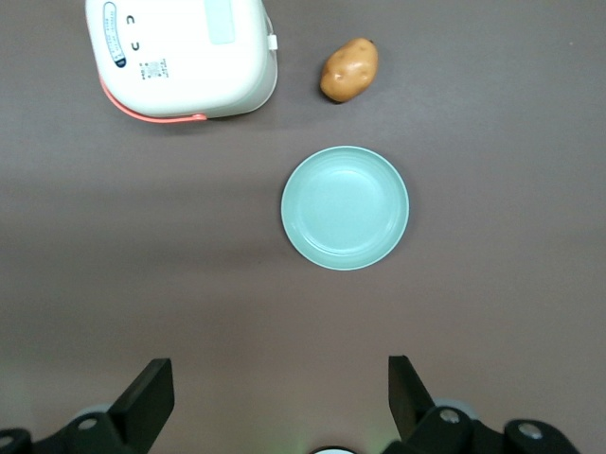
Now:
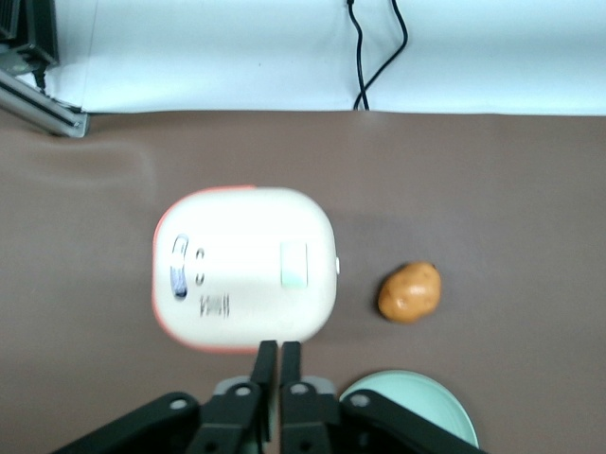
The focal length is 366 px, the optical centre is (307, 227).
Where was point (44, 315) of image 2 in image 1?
[13, 132]
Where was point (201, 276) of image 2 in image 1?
[136, 45]
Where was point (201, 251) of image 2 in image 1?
[130, 16]
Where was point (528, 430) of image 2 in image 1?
[452, 187]
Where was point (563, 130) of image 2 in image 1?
out of view
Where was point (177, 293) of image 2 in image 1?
[117, 62]
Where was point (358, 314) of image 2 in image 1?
[304, 99]
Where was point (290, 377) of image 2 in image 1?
on the gripper
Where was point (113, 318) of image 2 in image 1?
[79, 127]
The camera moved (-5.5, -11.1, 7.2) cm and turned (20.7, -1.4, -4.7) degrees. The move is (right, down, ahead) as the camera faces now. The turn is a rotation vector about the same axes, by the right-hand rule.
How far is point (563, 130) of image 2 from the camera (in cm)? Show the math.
In image 1: out of view, so can't triangulate
Estimated depth ~ 53.3 cm
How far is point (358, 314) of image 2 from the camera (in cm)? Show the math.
In image 1: (304, 99)
Lens distortion: small
Without the rotation = (304, 99) rotated by (-20.7, 1.4, 4.7) degrees = (318, 236)
Parallax in y = 236 - 314 = -78 px
Pixels from centre = 236 - 227 = 9 px
Depth = (focal length * move down - pixels from centre * move ahead) / parallax = (366 * (-11.1) - 9 * 7.2) / (-78) = (-4062.6 - 64.8) / (-78) = -4127.4 / (-78) = 52.9 cm
